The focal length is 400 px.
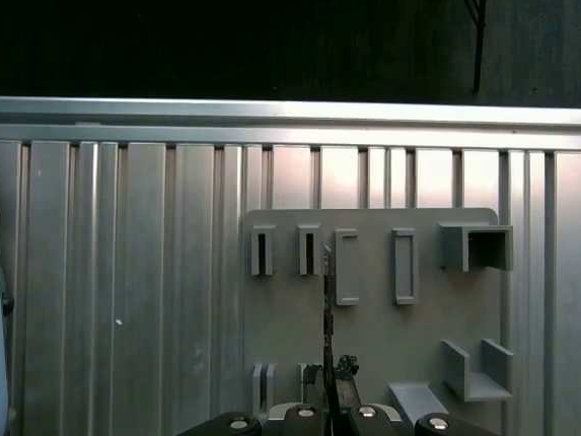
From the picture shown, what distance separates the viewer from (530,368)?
1.079 feet

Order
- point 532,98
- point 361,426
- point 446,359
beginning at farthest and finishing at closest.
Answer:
point 532,98
point 446,359
point 361,426

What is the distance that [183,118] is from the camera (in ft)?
1.10

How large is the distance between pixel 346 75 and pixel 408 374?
989mm

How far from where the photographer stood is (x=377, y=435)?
10.2 cm

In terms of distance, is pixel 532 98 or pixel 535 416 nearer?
pixel 535 416

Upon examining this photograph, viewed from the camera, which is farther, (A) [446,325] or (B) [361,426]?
(A) [446,325]

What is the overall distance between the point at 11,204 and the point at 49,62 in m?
1.04

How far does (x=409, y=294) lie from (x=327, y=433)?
222 mm

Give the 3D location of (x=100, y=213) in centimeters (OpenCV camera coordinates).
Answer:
(-15.4, -0.4, 33.0)

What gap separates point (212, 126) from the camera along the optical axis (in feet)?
1.12

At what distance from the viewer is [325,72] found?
1.15m

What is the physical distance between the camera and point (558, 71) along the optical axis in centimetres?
116.4

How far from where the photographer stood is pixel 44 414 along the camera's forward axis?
0.33 meters

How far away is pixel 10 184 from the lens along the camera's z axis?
12.95 inches

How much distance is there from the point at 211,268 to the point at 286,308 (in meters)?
0.07

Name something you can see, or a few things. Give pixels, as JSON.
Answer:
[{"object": "holder blocks", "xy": [338, 270]}]

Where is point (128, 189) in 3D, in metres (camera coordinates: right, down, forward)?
(-0.132, -0.024, 0.331)
